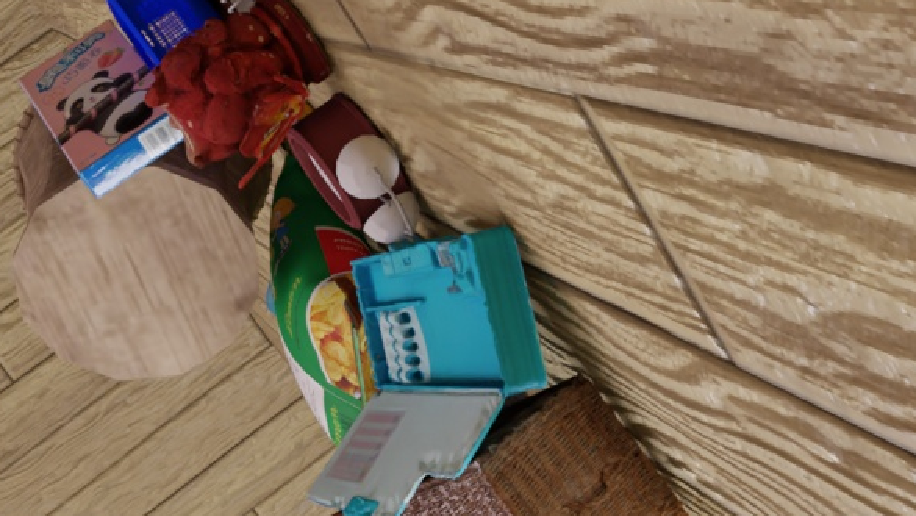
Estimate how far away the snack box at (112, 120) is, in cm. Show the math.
Opposite edges: (63, 49), (143, 168)
Physical size ≈ 10.7 cm
Size in the image = √((143 - 63)² + (168 - 49)²) = 143 px
Focal length ≈ 1430 px
Distance from the camera = focal length × physical size / size in the image = 1430 × 10.7 / 143 = 107.0 cm
